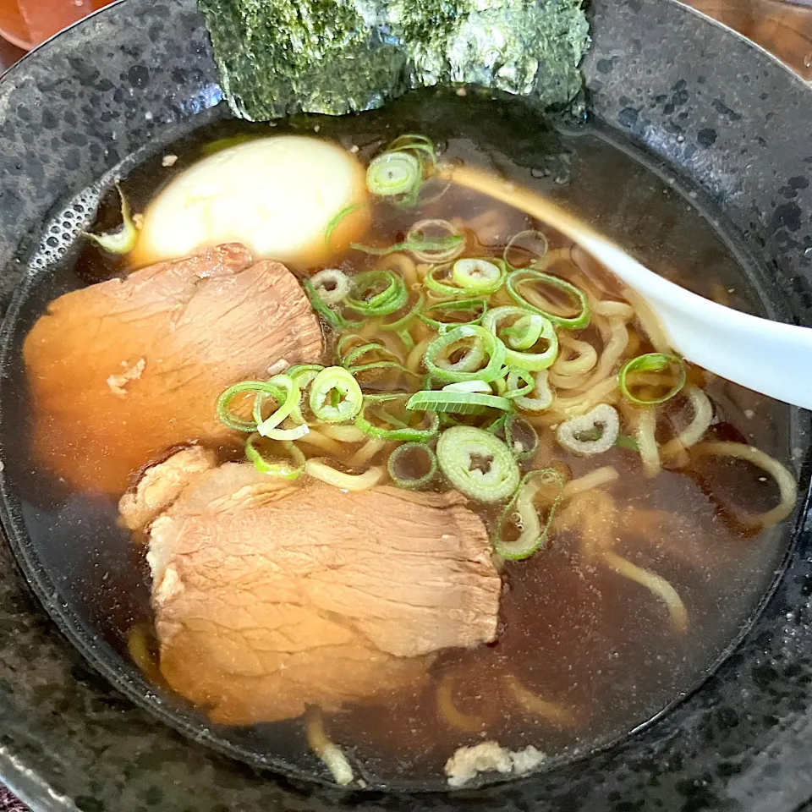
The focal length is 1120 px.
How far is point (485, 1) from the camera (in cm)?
28.0
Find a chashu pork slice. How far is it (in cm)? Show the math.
Position in the image: (313, 592)
Edge pixels: (153, 602), (498, 579)
Apparent size = √((498 - 153)² + (602 - 579)²) = 346 px
Actual size ≈ 7.0 cm
Depth = focal length · actual size / apparent size = 1120 · 7.0 / 346 = 22.7 cm
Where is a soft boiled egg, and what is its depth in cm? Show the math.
Position in the image: (261, 203)
Edge pixels: (143, 222), (364, 188)
Apparent size = √((364 - 143)² + (222 - 188)²) = 224 px
Actual size ≈ 5.4 cm
Depth = focal length · actual size / apparent size = 1120 · 5.4 / 224 = 27.0 cm
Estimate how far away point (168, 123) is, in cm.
28.7
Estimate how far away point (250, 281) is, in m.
0.258
